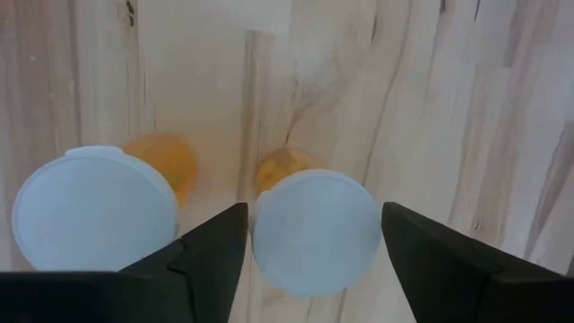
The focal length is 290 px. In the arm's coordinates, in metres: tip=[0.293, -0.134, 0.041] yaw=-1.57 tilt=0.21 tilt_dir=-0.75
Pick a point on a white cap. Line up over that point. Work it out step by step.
White cap: pixel (94, 212)
Going straight down, the gripper lands at: (316, 212)
Error right in the image: about -0.070 m
Error up in the image: about 0.009 m
Image right, in the arm's axes = (cos(yaw), sin(yaw)) = (cos(-1.57), sin(-1.57)) = (0.001, -1.000)
Image up, in the arm's axes = (-sin(yaw), cos(yaw)) = (1.000, 0.001)
Move = error right * image right + error up * image up = -0.070 * (0.001, -1.000) + 0.009 * (1.000, 0.001) = (0.009, 0.070) m
New position = tip + move = (0.293, -0.134) + (0.009, 0.070) = (0.302, -0.064) m
Distance to move = sqrt(0.009^2 + 0.070^2) = 0.071 m
Already lined up (within 0.02 m)? 0.071 >= 0.02, so no
